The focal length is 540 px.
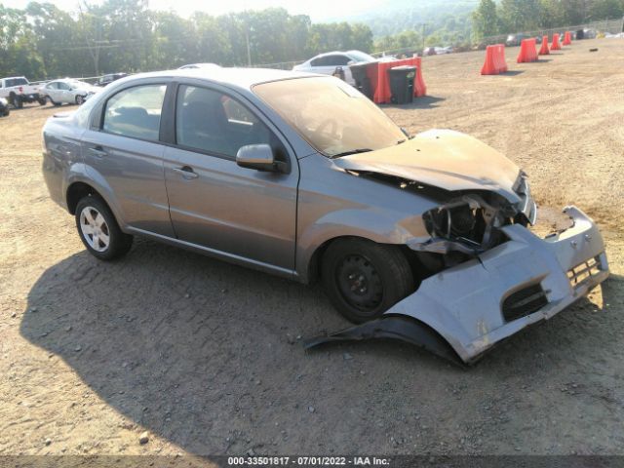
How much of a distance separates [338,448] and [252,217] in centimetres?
183

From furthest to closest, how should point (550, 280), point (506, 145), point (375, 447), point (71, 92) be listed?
point (71, 92)
point (506, 145)
point (550, 280)
point (375, 447)

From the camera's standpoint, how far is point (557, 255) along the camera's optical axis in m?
3.45

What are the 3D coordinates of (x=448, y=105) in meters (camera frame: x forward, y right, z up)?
(14.13, 3.56, 3.33)

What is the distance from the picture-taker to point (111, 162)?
484cm

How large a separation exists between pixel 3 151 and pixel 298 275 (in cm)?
1229

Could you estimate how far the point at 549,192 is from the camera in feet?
21.4

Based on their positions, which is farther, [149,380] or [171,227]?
[171,227]

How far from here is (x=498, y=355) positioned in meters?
3.43

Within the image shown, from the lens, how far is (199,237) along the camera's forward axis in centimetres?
445

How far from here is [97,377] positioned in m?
3.60

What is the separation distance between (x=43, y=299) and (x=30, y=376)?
1241mm

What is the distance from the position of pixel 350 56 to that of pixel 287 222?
62.4 ft

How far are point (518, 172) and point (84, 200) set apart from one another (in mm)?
3948

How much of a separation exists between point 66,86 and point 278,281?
2741 cm

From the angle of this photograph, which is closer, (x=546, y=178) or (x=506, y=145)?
(x=546, y=178)

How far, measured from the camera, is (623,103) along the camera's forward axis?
12.1 m

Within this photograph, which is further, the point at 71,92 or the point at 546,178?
the point at 71,92

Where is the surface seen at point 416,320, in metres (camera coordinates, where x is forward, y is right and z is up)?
(3.30, 0.64, -0.52)

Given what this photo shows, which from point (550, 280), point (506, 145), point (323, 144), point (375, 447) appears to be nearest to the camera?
point (375, 447)

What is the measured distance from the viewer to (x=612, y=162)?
7.55 meters

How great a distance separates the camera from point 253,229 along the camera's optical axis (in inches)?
160

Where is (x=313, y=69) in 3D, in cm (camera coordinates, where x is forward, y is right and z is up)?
(2208, 6, 667)
